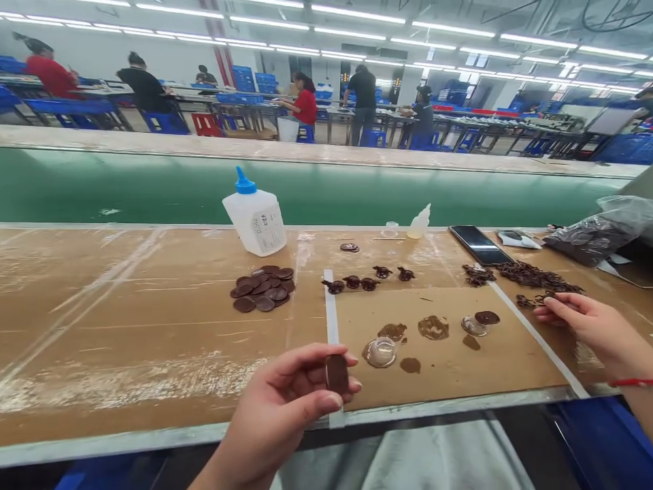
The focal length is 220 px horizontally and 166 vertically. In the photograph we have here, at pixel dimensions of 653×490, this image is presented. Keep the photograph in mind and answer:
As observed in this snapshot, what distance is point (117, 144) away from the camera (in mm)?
1038

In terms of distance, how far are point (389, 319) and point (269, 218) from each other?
0.286 meters

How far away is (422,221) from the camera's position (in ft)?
1.457

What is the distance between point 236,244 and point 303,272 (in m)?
0.181

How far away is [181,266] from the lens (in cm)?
42.9

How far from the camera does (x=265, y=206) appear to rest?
0.358 meters

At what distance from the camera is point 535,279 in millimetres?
364

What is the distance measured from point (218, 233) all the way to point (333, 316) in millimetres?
356

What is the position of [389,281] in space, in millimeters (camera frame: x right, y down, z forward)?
(116, 87, 382)

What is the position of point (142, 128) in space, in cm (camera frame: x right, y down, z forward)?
(-282.0, -240.6, 382.3)

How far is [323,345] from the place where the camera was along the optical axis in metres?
0.189

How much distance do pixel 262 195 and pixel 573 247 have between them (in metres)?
0.676

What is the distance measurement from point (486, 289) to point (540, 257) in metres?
0.225

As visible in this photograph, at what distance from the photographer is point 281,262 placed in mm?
428

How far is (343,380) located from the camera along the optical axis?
0.552 ft

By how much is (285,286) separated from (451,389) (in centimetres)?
28.6

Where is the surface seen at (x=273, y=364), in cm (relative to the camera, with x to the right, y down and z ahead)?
(-4.3, 13.4, 19.2)

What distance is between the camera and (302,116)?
10.713 feet
